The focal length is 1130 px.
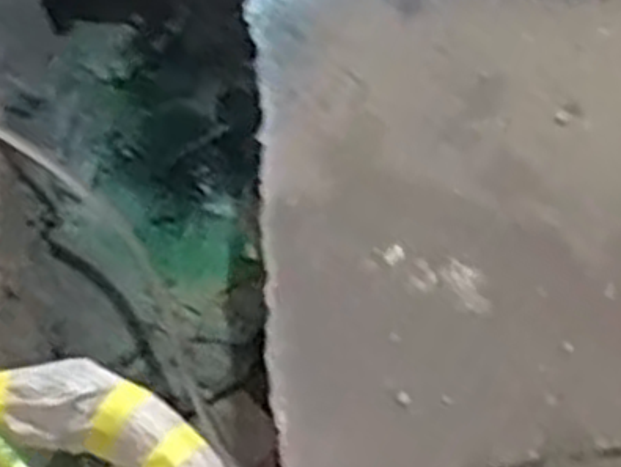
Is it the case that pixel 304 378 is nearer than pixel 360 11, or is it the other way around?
pixel 304 378

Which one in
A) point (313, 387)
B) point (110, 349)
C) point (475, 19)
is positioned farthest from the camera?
point (110, 349)

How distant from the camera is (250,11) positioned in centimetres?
161.8

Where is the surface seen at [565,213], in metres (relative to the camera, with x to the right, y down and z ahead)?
(0.324, -0.026, 1.412)

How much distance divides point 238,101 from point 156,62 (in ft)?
0.493

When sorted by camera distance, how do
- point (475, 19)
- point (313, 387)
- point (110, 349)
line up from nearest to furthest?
point (313, 387) → point (475, 19) → point (110, 349)

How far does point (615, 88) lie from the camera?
1.465m

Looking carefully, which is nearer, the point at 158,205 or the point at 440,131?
the point at 440,131

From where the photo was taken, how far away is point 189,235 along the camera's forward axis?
176.9 cm

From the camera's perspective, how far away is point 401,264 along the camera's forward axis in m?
1.408

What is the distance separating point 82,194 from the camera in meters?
1.696

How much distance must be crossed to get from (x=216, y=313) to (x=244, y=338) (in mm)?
74

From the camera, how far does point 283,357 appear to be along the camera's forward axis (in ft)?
4.558

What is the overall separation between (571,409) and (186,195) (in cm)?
71.1

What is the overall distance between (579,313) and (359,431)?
305 millimetres

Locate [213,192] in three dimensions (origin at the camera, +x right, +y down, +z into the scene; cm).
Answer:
(-14.8, -6.3, 175.5)

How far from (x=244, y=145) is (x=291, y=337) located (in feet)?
1.884

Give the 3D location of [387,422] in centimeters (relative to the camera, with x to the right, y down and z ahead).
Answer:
(9.3, 22.6, 135.4)

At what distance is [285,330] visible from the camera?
4.556 feet

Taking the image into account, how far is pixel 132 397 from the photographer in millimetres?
568

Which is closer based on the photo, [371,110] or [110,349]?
[371,110]

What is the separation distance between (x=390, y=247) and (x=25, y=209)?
1.841 ft

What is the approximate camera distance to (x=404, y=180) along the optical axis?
144.1 cm
